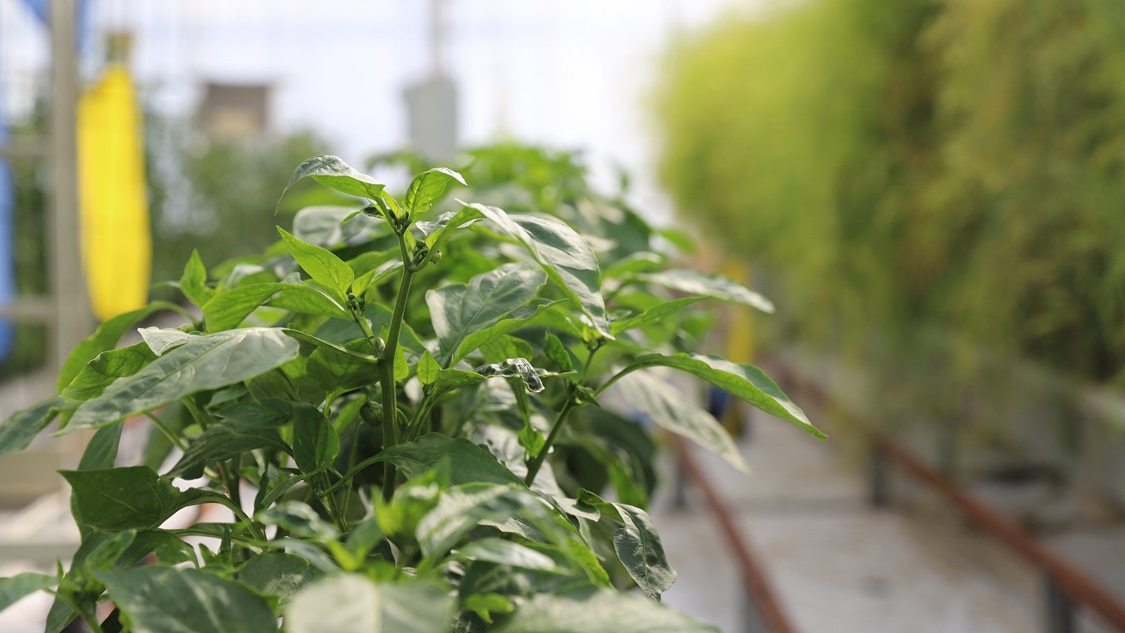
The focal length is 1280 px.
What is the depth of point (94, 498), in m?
0.73
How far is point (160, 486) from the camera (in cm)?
74.5
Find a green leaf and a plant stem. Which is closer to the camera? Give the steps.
Green leaf: at (189, 373), depth ≈ 62.8 cm
Plant stem: at (391, 370), depth ≈ 73.4 cm
Compare the depths: 62.8 < 73.4
Closer: green leaf
